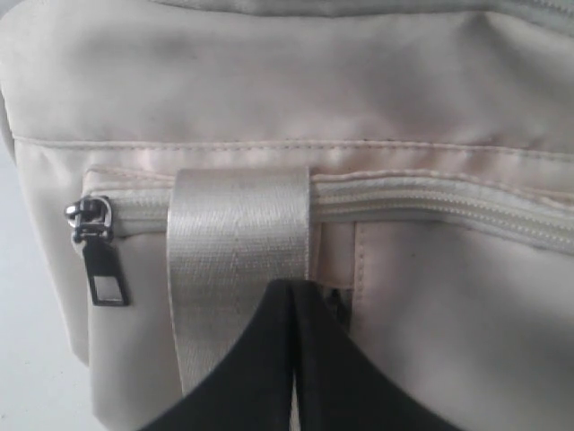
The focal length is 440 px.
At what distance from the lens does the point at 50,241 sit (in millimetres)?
158

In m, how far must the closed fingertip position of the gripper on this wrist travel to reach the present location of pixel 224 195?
0.04

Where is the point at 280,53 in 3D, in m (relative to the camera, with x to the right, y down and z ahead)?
(-0.002, -0.039, 0.123)

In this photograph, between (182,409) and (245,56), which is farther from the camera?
(245,56)

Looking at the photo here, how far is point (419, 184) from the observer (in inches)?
4.75

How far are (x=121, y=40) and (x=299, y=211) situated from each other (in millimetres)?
71

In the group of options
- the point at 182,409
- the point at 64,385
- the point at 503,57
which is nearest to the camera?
the point at 182,409

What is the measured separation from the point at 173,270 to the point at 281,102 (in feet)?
0.19

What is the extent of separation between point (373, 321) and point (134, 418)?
8.6cm

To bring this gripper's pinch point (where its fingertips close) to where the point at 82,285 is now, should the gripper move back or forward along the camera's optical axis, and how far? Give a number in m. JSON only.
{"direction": "forward", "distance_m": 0.038}

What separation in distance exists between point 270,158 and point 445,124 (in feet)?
0.17

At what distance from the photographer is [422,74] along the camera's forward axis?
0.12 m

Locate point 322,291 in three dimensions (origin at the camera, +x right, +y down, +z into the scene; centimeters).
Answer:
(1.1, 2.8, 13.0)

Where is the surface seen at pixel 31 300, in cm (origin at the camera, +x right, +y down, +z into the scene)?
(-17.2, 7.1, 30.2)

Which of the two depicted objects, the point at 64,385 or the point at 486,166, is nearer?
the point at 486,166

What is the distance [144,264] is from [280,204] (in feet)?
0.14

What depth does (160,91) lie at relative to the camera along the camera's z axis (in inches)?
5.20

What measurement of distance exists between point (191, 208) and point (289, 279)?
3.2cm

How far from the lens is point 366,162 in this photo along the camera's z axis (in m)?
0.13

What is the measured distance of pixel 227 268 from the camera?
0.379ft

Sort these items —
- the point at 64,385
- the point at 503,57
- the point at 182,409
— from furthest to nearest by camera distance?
the point at 64,385 → the point at 503,57 → the point at 182,409

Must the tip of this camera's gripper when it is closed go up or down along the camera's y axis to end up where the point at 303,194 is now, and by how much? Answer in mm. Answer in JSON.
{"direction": "up", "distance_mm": 32}

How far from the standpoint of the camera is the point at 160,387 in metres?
0.14

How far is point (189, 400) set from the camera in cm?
6.7

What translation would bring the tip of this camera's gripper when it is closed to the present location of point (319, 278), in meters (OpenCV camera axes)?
(0.008, -0.008, 0.009)

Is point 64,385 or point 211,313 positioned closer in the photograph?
point 211,313

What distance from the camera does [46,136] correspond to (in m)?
0.14
